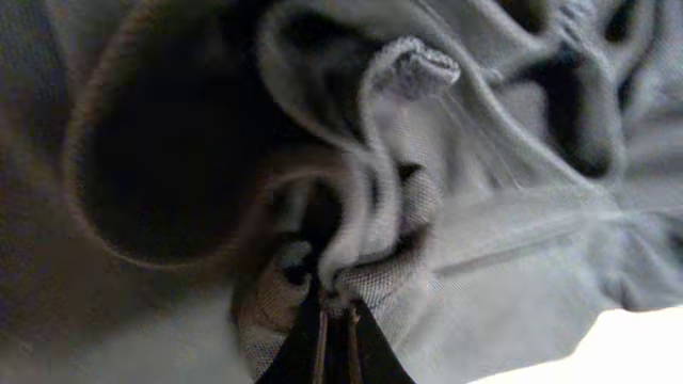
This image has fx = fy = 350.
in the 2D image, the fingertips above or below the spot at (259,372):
above
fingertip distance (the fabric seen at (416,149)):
2 inches
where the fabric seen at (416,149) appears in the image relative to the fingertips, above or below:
above
